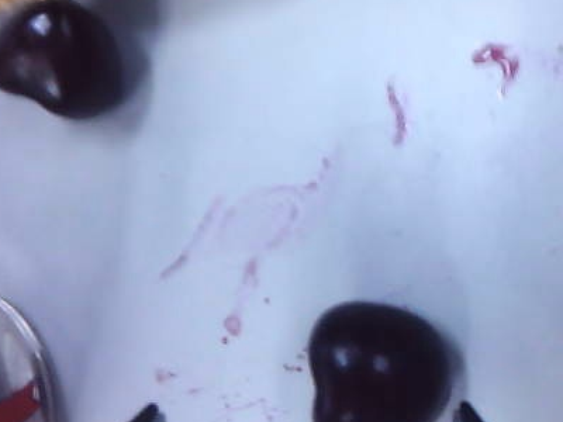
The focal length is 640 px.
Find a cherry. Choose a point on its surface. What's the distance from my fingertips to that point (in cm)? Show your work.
Where the fingertips would meet: at (309, 407), depth ≈ 9.6 cm
Cherry: at (376, 374), depth ≈ 11.7 cm
Forward = object depth − fingertip depth = 11.7 − 9.6 = 2.1 cm
Right of the fingertips ≈ 1.0 cm
Down from the fingertips ≈ 0.2 cm
Total distance = √(forward² + right² + down²) = √(2.1² + 1.0² + 0.2²) = 2.3 cm
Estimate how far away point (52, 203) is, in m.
0.170
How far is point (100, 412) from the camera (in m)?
0.157
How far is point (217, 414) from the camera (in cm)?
14.8
